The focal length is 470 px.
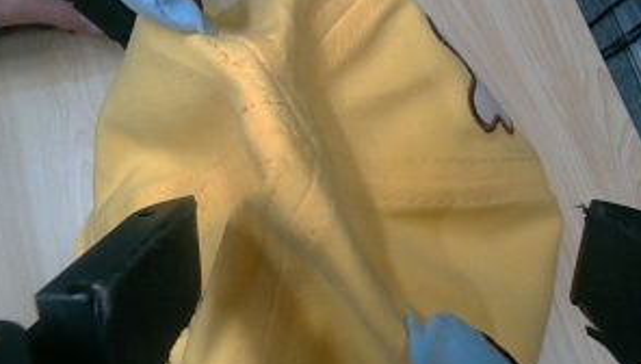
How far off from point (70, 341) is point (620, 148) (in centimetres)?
47.5

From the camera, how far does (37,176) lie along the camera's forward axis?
38.3 cm

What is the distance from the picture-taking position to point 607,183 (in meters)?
0.41

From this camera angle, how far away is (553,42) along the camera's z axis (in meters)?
0.45

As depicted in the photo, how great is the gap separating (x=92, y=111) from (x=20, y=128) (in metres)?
0.06

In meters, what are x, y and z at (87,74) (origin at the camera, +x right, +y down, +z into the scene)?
(-0.196, -0.090, 0.407)

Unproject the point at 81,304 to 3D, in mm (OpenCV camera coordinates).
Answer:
(-31, 16, 62)

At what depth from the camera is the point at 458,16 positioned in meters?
0.45

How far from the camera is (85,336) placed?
0.208ft

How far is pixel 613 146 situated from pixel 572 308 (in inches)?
6.15

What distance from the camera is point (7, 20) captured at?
1.213ft

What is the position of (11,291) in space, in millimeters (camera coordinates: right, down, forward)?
(-232, 83, 359)

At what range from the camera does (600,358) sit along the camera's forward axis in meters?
0.37

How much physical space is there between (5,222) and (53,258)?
4.9cm

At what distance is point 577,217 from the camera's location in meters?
0.40

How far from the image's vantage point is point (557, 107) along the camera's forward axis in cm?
42.9

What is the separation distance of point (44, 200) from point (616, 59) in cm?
126.8

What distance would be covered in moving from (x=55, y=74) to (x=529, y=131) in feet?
1.36
